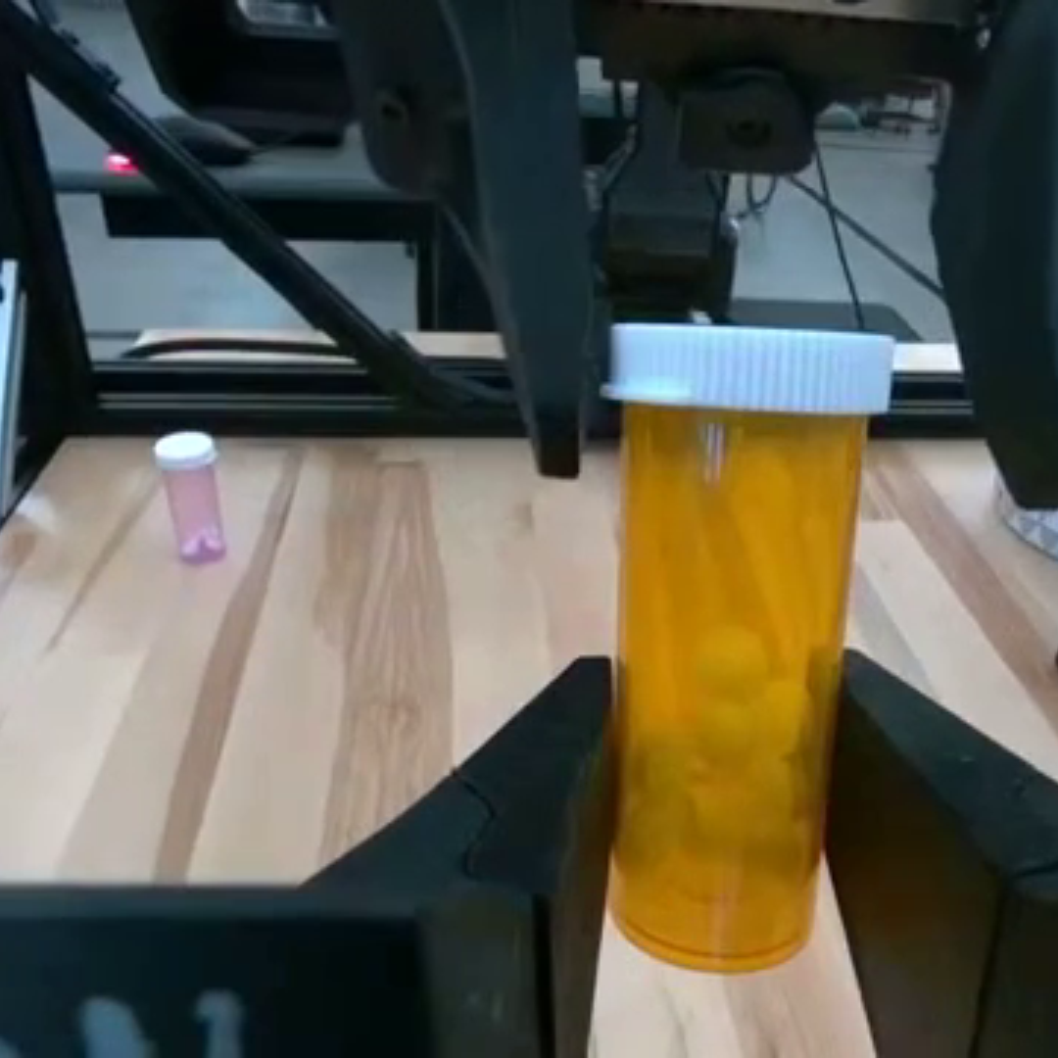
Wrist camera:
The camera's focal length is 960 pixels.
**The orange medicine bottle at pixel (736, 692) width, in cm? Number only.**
2.2

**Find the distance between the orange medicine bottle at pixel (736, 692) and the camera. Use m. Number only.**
0.087

